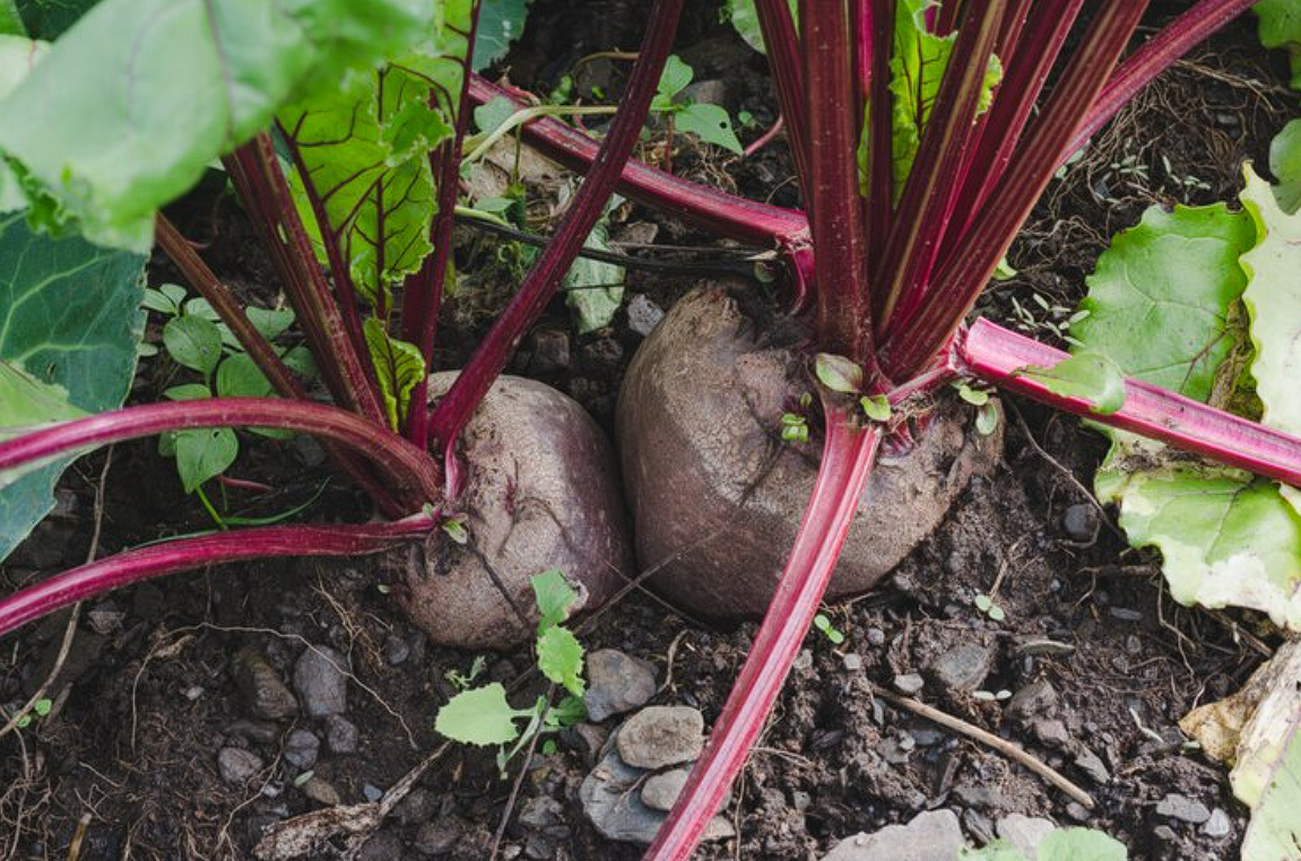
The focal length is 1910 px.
Q: Grasp planning: width of the beet root at [747, 467]? No need to be exact. Use a full sentence.
A: Measured across, the beet root at [747, 467] comes to 9 centimeters.
Q: Now find how far the green beet leaf at [393, 370] is from the red stem at [660, 185]. No need to be exact. Use a full sentence.
A: The estimated distance from the green beet leaf at [393, 370] to the red stem at [660, 185] is 10 centimeters.
Q: I'm wondering whether the green beet leaf at [393, 370] is less wide than 3 centimeters. Write 1 for yes and 0 for no.
A: 1
